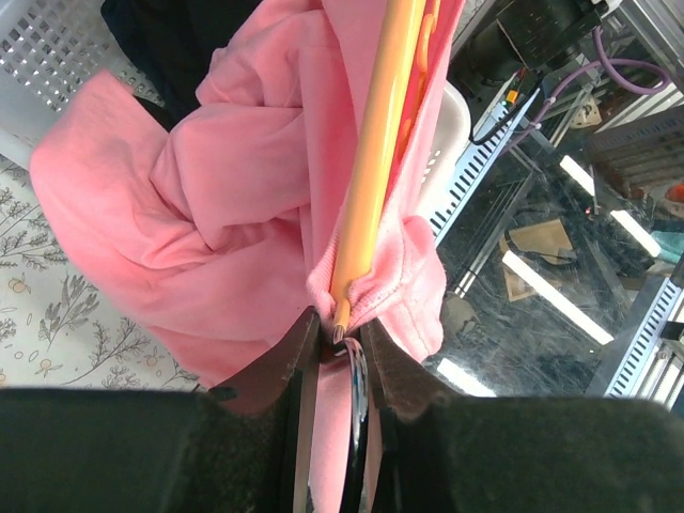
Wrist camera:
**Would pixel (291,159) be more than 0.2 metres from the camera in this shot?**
yes

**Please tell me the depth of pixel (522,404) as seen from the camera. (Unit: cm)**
3.4 centimetres

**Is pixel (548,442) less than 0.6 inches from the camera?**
no

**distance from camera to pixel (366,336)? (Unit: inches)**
4.4 inches

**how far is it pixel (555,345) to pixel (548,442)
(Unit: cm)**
61.0 centimetres

